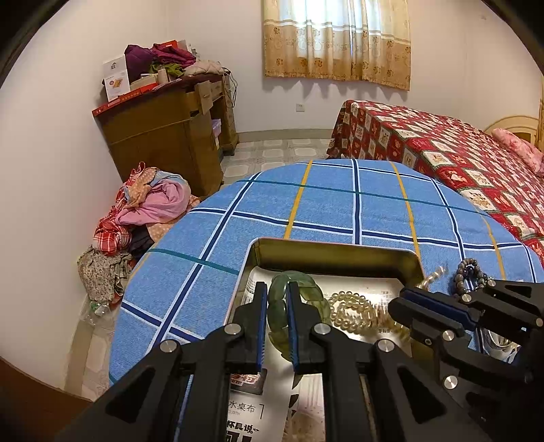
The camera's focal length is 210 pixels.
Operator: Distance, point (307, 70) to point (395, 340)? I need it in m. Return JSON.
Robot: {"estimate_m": 2.07}
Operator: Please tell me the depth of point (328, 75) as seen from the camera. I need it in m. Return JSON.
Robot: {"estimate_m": 1.48}
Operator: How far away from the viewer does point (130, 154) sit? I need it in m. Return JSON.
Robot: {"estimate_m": 0.92}
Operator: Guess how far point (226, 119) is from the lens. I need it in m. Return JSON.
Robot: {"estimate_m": 1.56}
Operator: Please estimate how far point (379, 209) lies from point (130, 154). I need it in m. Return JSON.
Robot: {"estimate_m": 1.24}
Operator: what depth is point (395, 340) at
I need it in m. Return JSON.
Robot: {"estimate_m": 0.14}
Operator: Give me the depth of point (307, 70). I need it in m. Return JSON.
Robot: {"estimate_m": 1.46}
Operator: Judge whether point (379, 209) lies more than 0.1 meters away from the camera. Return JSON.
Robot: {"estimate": true}
